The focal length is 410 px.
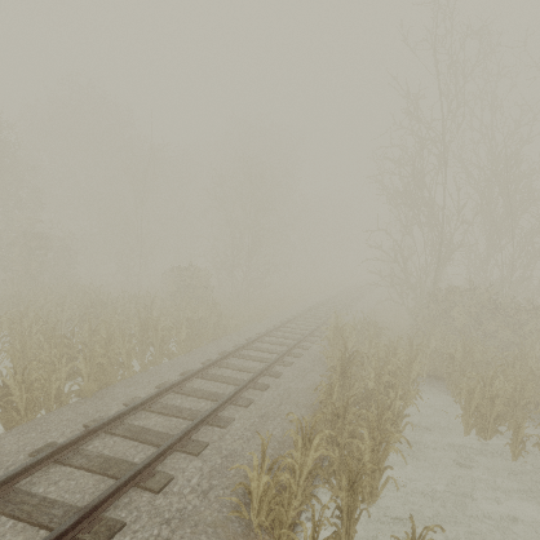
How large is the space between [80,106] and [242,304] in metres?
25.7

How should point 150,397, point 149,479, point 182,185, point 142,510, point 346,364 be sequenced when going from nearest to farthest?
point 142,510 < point 149,479 < point 150,397 < point 346,364 < point 182,185

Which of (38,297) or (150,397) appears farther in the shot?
(38,297)

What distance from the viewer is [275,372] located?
1199cm

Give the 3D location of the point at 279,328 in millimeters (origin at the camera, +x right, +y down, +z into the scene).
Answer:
(414, 2708, 18318)

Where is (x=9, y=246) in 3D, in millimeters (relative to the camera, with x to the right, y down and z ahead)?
(-14320, -1202, 22762)

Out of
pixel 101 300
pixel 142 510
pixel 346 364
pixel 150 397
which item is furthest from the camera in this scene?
pixel 101 300

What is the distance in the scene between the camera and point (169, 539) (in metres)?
5.16

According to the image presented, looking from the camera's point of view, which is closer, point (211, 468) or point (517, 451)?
point (211, 468)

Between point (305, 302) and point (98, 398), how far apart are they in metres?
20.6

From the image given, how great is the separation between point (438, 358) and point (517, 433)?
6.68 m

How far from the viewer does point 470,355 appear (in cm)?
1318

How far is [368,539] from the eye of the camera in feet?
21.4

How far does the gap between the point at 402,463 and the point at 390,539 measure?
8.62 ft

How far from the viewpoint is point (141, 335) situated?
14.2 m

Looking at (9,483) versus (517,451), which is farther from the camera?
(517,451)

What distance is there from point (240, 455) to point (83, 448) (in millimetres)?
2783

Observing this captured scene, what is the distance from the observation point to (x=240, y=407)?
9.35 meters

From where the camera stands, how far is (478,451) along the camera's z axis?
9770mm

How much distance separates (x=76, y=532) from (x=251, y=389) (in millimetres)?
6041

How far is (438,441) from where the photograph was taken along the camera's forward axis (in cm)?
1018
